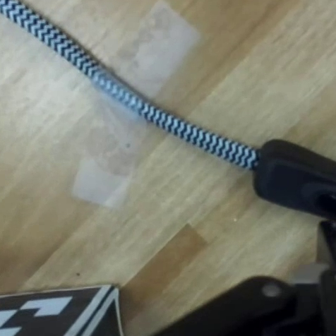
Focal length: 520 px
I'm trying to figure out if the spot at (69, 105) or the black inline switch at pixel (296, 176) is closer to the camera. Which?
The black inline switch at pixel (296, 176) sits closer.
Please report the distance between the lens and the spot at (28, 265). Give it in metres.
Roughly 0.192 m.
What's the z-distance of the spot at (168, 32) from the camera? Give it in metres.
It's 0.177 m away.
